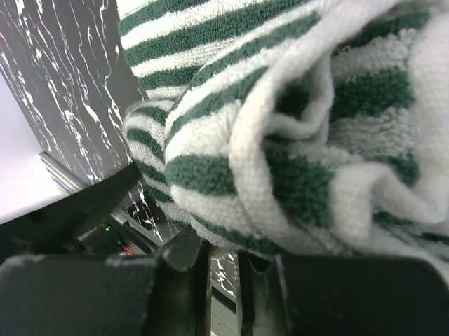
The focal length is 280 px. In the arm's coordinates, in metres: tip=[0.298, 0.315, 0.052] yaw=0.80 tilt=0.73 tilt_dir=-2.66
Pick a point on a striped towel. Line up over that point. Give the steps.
Striped towel: at (289, 131)
Spot straight below the gripper: (269, 168)
Error right in the image: about 0.040 m
Error up in the image: about 0.068 m
Image right, in the arm's axes = (cos(yaw), sin(yaw)) = (cos(0.80), sin(0.80)) = (0.697, 0.717)
Image up, in the arm's axes = (-sin(yaw), cos(yaw)) = (-0.717, 0.697)
Move = error right * image right + error up * image up = 0.040 * (0.697, 0.717) + 0.068 * (-0.717, 0.697) = (-0.021, 0.076) m
New position = tip + move = (0.298, 0.315) + (-0.021, 0.076) = (0.277, 0.391) m
Length of the move = sqrt((-0.021)^2 + 0.076^2) = 0.079 m
Lined up before moving (within 0.02 m)? 0.079 >= 0.02, so no
